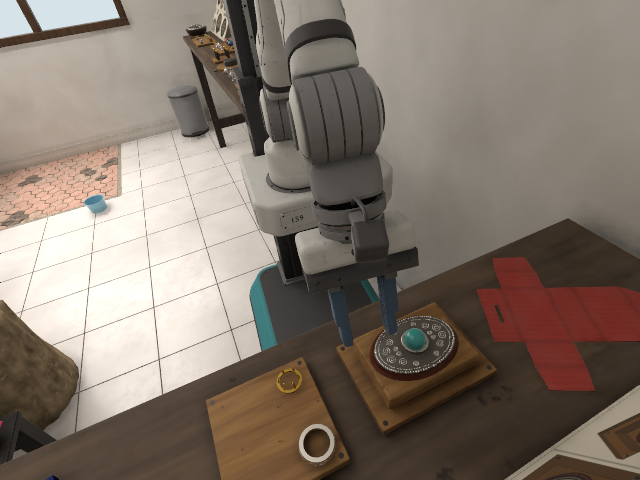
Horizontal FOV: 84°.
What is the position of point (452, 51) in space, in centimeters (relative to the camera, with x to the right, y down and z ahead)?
(29.7, -42.2, 79.9)

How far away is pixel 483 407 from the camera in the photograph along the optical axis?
411mm

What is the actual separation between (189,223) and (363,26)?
1.493 meters

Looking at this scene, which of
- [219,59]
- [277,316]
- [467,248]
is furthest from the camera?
[219,59]

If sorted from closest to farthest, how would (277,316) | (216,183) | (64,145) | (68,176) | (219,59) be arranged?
(277,316) → (219,59) → (216,183) → (68,176) → (64,145)

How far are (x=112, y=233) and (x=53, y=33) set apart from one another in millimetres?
1653

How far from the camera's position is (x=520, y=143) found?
0.717 metres

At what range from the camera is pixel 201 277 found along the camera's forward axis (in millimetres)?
1771

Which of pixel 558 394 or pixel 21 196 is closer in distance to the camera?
pixel 558 394

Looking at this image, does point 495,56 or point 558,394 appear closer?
point 558,394

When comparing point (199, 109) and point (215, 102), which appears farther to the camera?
point (215, 102)

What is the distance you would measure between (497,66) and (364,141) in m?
0.589

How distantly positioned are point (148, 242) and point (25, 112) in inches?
71.09

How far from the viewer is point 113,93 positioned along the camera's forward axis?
2.930m

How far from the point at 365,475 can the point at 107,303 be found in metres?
1.702

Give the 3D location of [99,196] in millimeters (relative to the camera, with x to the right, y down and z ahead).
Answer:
(-1457, -287, 2356)

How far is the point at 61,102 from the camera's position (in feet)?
9.263

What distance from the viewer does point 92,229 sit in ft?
7.176

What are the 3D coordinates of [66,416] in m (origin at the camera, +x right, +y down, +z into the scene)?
(-0.921, 0.641, 1.295)

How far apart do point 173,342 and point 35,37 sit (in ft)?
8.417

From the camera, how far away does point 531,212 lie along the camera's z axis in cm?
75.0

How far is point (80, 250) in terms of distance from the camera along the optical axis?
2039 millimetres

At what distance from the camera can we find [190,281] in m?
1.758
